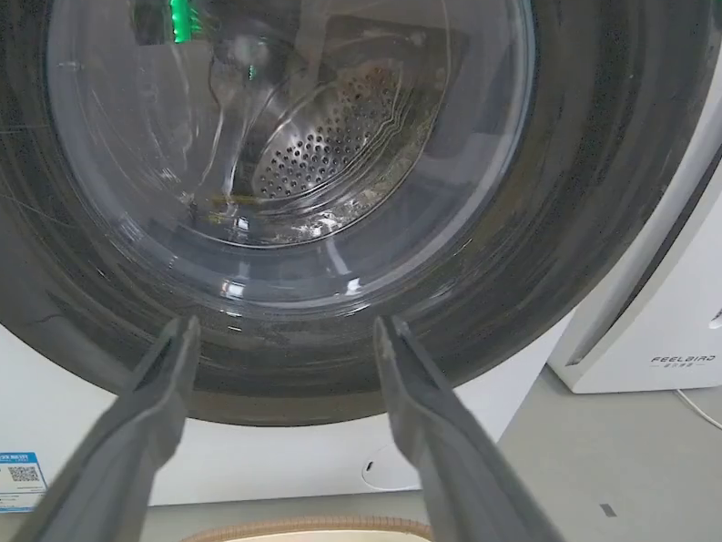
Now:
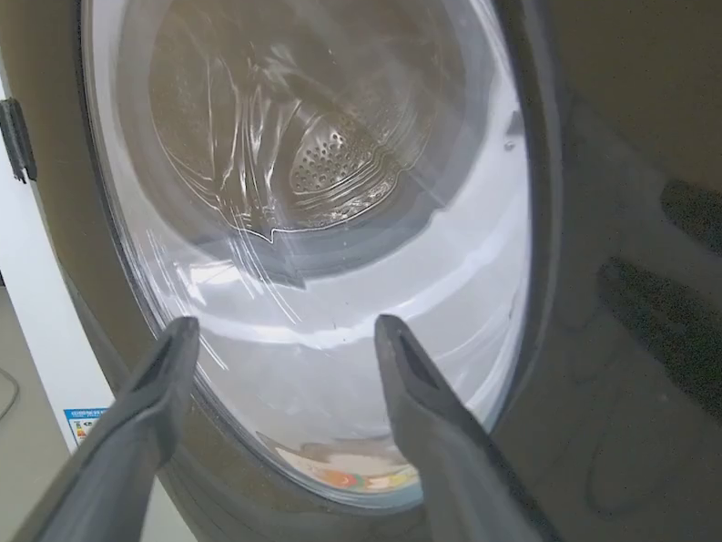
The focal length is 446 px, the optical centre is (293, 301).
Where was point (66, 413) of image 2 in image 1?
out of view
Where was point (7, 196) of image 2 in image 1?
out of view
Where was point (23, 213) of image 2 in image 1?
out of view
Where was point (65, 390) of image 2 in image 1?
out of view
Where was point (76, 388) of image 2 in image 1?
out of view
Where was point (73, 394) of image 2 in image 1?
out of view
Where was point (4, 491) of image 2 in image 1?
out of view
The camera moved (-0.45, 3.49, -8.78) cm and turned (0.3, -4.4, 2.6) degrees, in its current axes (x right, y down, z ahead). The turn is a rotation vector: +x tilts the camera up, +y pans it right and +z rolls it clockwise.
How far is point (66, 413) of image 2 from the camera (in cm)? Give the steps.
Same point in image 1: out of view, so can't triangulate
Estimated depth ≈ 54.9 cm
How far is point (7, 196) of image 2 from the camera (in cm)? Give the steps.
Same point in image 1: out of view, so can't triangulate
Estimated depth ≈ 39.0 cm
